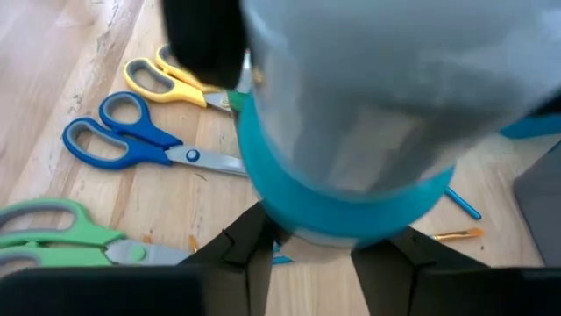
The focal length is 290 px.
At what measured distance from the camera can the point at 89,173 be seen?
9.17 inches

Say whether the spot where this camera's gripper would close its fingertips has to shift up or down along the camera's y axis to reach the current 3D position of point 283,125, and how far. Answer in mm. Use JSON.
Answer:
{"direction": "up", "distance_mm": 24}

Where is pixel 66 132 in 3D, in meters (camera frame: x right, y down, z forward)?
(-0.184, -0.024, 0.240)

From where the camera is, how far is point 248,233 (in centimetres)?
7.4

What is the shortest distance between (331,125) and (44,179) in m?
0.277

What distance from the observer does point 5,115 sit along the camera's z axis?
0.263m

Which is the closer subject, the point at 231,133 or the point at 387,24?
the point at 387,24

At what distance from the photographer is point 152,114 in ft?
0.864

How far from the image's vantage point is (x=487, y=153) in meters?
0.246

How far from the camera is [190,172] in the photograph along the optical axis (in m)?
0.234

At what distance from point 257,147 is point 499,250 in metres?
0.228

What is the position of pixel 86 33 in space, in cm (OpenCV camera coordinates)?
(-22.4, -14.5, 32.1)

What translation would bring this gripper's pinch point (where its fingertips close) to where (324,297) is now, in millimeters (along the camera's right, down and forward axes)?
(18, 72, 79)

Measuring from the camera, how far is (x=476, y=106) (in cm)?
3.2

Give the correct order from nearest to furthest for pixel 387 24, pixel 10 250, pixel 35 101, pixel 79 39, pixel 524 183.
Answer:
pixel 387 24 → pixel 10 250 → pixel 524 183 → pixel 35 101 → pixel 79 39

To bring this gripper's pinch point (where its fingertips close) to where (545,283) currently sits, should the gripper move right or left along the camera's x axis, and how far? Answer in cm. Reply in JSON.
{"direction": "right", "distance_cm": 2.2}

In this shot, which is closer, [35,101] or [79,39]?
[35,101]

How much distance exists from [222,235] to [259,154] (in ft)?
0.087

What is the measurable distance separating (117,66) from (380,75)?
1.088 feet

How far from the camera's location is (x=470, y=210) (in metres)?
0.216

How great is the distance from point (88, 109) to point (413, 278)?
30.5cm

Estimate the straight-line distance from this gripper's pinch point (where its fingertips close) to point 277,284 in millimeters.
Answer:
107

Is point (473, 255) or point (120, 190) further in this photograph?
point (120, 190)

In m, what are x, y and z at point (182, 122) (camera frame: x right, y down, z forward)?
(-0.091, -0.035, 0.259)

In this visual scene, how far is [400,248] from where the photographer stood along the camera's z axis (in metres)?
0.066

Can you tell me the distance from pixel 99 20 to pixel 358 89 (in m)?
0.406

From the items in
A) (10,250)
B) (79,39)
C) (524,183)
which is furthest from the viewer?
(79,39)
